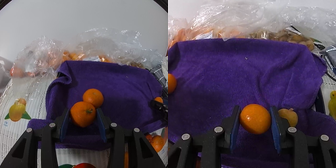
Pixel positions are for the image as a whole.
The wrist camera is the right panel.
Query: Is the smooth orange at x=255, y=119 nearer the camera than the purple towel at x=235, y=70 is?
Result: Yes
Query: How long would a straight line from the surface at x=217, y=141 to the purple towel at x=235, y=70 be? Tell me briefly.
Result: About 14 centimetres, straight-line.
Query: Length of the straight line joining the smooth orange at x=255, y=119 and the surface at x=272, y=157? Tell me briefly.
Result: The distance is about 6 centimetres.
